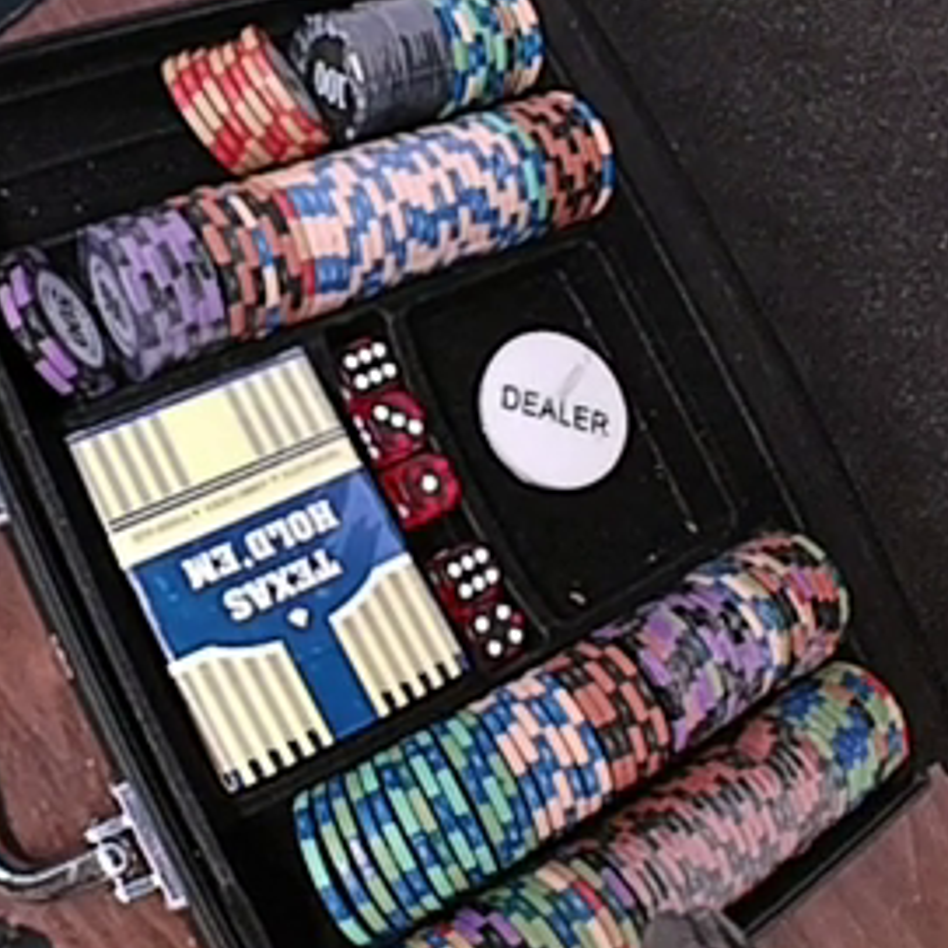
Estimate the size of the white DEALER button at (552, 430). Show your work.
Real size ~ 4.8 cm
Opposite edges: (552, 330), (552, 491)
Apparent size = 491 - 330 = 161 px
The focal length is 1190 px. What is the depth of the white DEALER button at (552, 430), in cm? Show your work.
Depth = focal length * real size / apparent size = 1190 * 4.8 / 161 = 35.5 cm
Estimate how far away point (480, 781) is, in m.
0.26
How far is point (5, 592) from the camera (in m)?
0.28
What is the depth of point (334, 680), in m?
0.27
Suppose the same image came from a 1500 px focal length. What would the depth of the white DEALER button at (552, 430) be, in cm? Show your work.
Depth = focal length * real size / apparent size = 1500 * 4.8 / 161 = 44.7 cm
